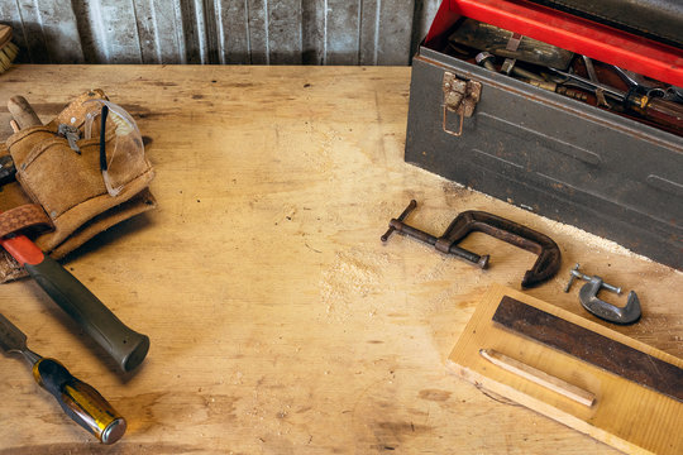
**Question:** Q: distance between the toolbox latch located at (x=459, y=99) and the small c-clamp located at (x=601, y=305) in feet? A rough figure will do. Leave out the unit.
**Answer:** 1

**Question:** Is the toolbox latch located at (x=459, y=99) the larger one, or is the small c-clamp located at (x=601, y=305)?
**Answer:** small c-clamp

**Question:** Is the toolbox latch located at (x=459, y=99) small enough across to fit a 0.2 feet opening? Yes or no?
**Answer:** yes

